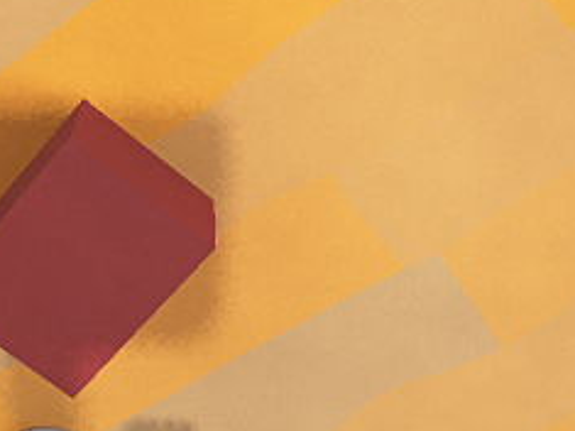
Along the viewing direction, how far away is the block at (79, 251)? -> About 0.228 meters
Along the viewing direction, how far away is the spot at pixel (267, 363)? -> About 0.271 meters
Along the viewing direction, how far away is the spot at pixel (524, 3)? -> About 0.240 meters
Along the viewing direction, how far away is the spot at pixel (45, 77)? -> About 0.239 meters
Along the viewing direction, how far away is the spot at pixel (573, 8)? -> About 0.241 meters
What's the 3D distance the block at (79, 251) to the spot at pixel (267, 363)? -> About 0.064 meters
